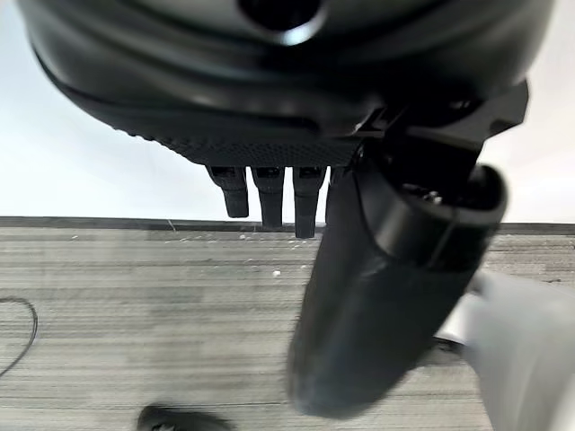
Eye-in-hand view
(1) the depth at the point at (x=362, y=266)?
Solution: Approx. 6.2 centimeters.
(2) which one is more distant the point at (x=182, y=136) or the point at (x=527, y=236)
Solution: The point at (x=527, y=236).
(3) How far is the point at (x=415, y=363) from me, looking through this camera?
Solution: Approx. 7.4 centimeters.
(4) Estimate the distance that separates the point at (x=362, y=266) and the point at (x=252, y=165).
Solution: Approx. 4.4 centimeters.
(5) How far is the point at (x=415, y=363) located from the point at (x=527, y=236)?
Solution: Approx. 74.3 centimeters.
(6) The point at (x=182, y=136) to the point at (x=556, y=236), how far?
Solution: Approx. 84.3 centimeters.
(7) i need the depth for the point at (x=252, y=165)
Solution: Approx. 8.2 centimeters.
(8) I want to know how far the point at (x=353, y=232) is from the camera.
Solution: Approx. 6.5 centimeters.
